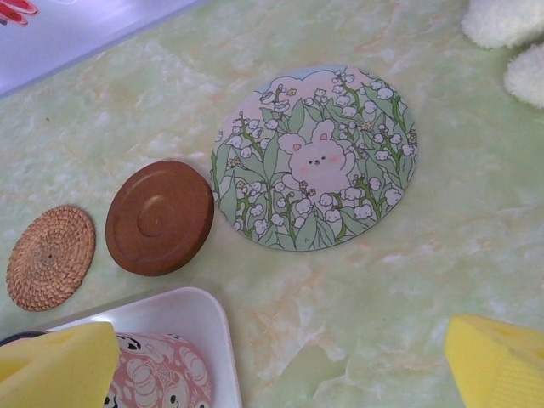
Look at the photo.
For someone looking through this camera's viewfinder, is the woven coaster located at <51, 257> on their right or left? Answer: left
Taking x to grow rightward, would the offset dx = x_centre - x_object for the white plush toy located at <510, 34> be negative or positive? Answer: negative
